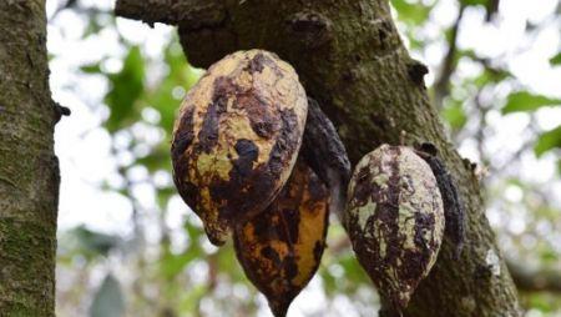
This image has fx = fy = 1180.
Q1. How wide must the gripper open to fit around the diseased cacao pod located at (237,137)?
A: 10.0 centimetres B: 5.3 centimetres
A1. A

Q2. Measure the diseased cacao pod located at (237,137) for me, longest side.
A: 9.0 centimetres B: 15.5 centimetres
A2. B

